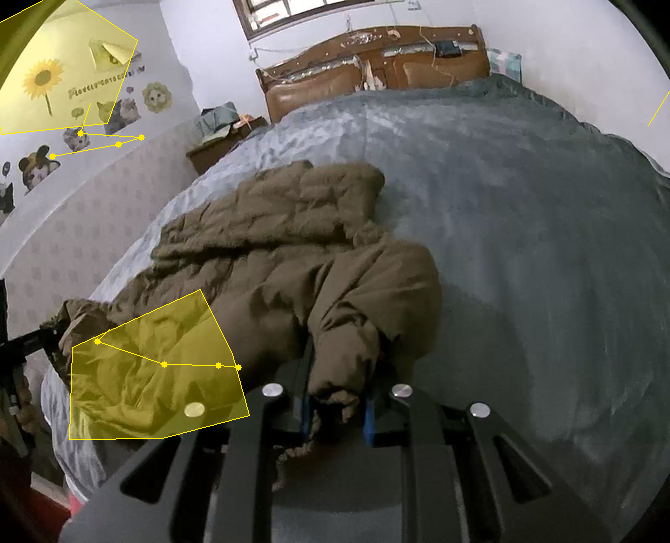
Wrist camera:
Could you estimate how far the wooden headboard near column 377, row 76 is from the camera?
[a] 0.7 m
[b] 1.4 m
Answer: b
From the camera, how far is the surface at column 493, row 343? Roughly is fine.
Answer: 0.2 m
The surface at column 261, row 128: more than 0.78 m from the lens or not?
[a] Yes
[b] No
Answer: a
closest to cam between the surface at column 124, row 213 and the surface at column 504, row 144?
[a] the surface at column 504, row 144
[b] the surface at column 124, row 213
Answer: a
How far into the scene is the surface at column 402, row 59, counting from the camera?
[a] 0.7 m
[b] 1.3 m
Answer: b
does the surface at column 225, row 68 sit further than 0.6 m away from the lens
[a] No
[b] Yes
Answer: b
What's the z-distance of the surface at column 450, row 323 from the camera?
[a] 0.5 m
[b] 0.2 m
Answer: b
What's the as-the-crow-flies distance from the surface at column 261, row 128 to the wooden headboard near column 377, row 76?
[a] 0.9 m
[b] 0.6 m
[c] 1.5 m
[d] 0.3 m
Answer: a
